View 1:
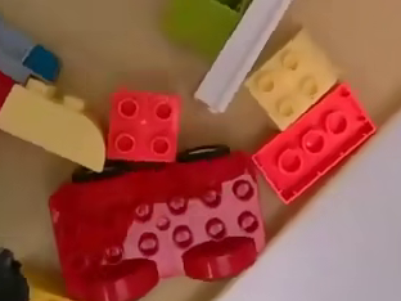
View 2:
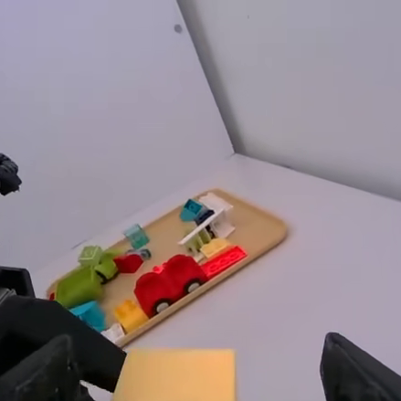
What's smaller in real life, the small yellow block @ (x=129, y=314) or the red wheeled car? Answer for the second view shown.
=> the small yellow block
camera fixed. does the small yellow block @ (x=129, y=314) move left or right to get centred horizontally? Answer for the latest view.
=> right
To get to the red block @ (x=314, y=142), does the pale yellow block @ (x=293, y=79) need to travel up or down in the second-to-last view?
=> down
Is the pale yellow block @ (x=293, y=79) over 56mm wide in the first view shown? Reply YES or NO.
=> NO
